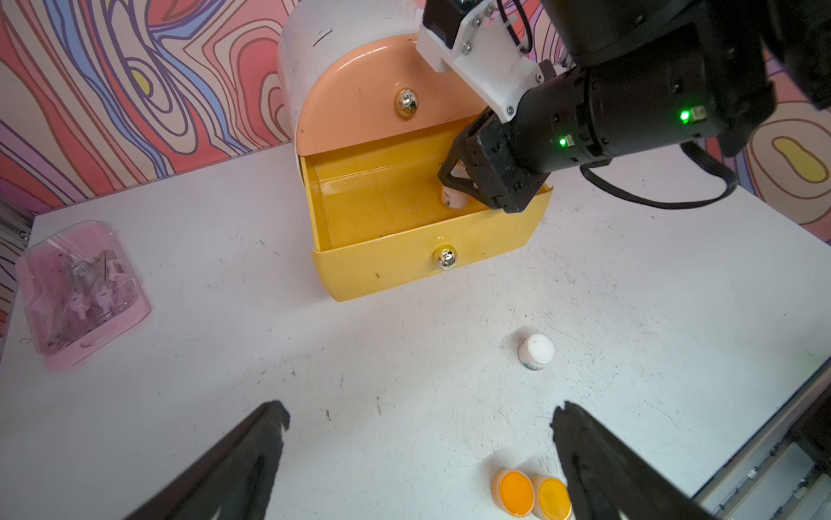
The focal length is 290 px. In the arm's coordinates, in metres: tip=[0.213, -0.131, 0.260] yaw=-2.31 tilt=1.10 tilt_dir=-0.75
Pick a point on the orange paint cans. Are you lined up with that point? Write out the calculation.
Orange paint cans: pixel (515, 493)
Spot straight below the gripper: (412, 460)
Error right in the image ≈ 0.093 m
Error up in the image ≈ -0.025 m
Image right, in the arm's axes = (cos(yaw), sin(yaw)) = (cos(-2.31), sin(-2.31)) = (-0.674, -0.739)
Image up, in the arm's axes = (-sin(yaw), cos(yaw)) = (0.739, -0.674)
Move = error right · image right + error up · image up = 0.093 · (-0.674, -0.739) + (-0.025) · (0.739, -0.674) = (-0.081, -0.052) m
New position = tip + move = (0.213, -0.131) + (-0.081, -0.052) = (0.132, -0.183) m
Distance to move = √((-0.081)² + (-0.052)²) = 0.096 m
Lined up (within 0.02 m)? 0.096 ≥ 0.02, so no
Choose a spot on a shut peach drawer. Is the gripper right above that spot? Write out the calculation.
Shut peach drawer: pixel (359, 99)
Spot straight below the gripper: (412, 460)
Error right in the image ≈ -0.052 m
Error up in the image ≈ 0.245 m
Image right, in the arm's axes = (cos(yaw), sin(yaw)) = (cos(-2.31), sin(-2.31)) = (-0.674, -0.739)
Image up, in the arm's axes = (-sin(yaw), cos(yaw)) = (0.739, -0.674)
Move = error right · image right + error up · image up = -0.052 · (-0.674, -0.739) + 0.245 · (0.739, -0.674) = (0.216, -0.127) m
New position = tip + move = (0.213, -0.131) + (0.216, -0.127) = (0.429, -0.258) m
Distance to move = √(0.216² + (-0.127)²) = 0.251 m
Lined up (within 0.02 m)? 0.251 ≥ 0.02, so no
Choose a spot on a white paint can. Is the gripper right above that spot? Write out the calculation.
White paint can: pixel (537, 351)
Spot straight below the gripper: (412, 460)
Error right in the image ≈ 0.138 m
Error up in the image ≈ 0.095 m
Image right, in the arm's axes = (cos(yaw), sin(yaw)) = (cos(-2.31), sin(-2.31)) = (-0.674, -0.739)
Image up, in the arm's axes = (-sin(yaw), cos(yaw)) = (0.739, -0.674)
Move = error right · image right + error up · image up = 0.138 · (-0.674, -0.739) + 0.095 · (0.739, -0.674) = (-0.023, -0.166) m
New position = tip + move = (0.213, -0.131) + (-0.023, -0.166) = (0.190, -0.297) m
Distance to move = √((-0.023)² + (-0.166)²) = 0.168 m
Lined up (within 0.02 m)? 0.168 ≥ 0.02, so no
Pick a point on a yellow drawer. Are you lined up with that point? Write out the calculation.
Yellow drawer: pixel (391, 270)
Spot straight below the gripper: (412, 460)
Error right in the image ≈ -0.023 m
Error up in the image ≈ 0.133 m
Image right, in the arm's axes = (cos(yaw), sin(yaw)) = (cos(-2.31), sin(-2.31)) = (-0.674, -0.739)
Image up, in the arm's axes = (-sin(yaw), cos(yaw)) = (0.739, -0.674)
Move = error right · image right + error up · image up = -0.023 · (-0.674, -0.739) + 0.133 · (0.739, -0.674) = (0.114, -0.073) m
New position = tip + move = (0.213, -0.131) + (0.114, -0.073) = (0.327, -0.204) m
Distance to move = √(0.114² + (-0.073)²) = 0.135 m
Lined up (within 0.02 m)? 0.135 ≥ 0.02, so no
